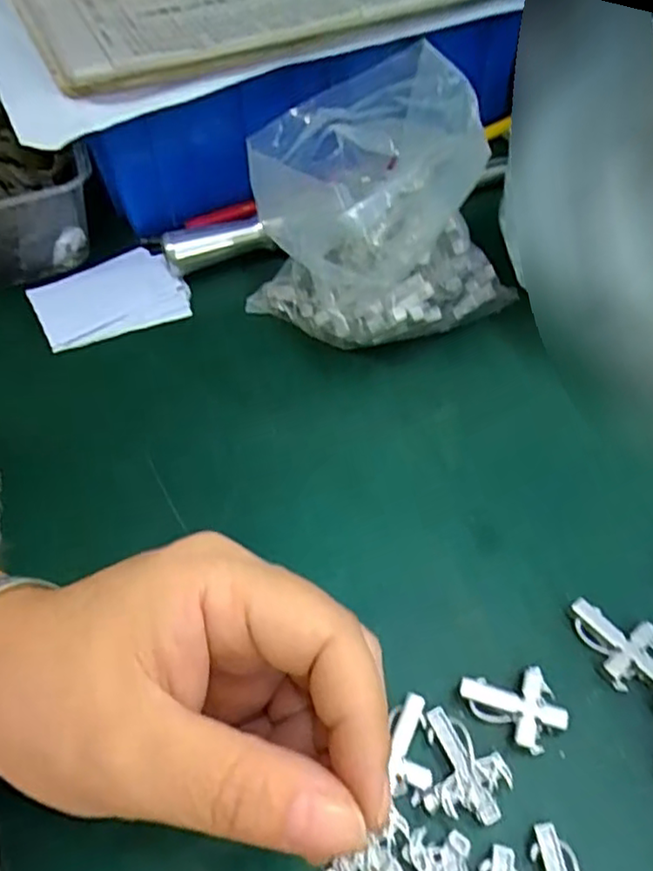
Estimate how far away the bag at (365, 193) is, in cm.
30.5
